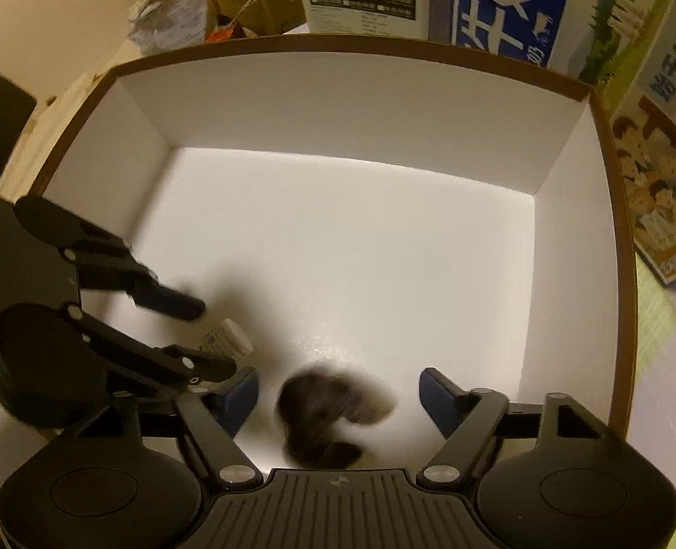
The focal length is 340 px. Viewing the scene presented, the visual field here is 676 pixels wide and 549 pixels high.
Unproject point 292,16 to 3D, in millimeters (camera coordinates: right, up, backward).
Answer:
(-135, 775, -828)

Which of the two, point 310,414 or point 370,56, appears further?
point 310,414

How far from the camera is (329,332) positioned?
224mm

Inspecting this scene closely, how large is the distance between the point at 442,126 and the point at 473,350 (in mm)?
147

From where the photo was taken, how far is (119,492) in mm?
42

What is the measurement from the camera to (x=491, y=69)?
152 millimetres

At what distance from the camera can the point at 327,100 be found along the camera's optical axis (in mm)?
212

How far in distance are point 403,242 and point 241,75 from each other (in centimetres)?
16.3

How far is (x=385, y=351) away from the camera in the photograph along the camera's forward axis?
0.705 ft

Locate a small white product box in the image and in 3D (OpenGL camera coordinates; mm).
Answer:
[363,1], at (23, 249, -244)

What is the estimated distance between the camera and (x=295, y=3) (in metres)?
0.797

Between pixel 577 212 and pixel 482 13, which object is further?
pixel 482 13

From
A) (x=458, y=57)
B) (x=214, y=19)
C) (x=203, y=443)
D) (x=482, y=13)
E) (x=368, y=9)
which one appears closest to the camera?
(x=203, y=443)

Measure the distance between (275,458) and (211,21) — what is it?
1082 millimetres

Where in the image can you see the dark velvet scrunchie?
[331, 415]

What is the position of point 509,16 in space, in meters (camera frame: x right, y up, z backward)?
(0.120, 0.185, -0.174)

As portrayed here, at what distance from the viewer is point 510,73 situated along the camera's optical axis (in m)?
0.150

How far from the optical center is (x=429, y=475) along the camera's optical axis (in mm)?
55

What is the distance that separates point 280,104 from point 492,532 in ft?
0.838

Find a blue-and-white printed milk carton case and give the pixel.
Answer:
[526,10]
